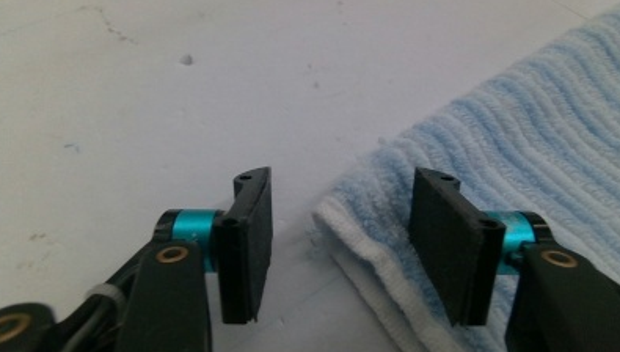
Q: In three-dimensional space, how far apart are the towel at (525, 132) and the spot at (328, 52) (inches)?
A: About 3.5 inches
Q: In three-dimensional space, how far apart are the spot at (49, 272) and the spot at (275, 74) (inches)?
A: About 4.3 inches
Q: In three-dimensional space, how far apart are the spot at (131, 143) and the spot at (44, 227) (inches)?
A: About 1.5 inches
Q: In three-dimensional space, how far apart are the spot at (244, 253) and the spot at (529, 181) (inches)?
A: About 3.5 inches
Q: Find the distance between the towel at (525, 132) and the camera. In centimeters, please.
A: About 11.3 centimeters
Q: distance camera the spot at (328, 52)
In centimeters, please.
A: About 15.9 centimeters
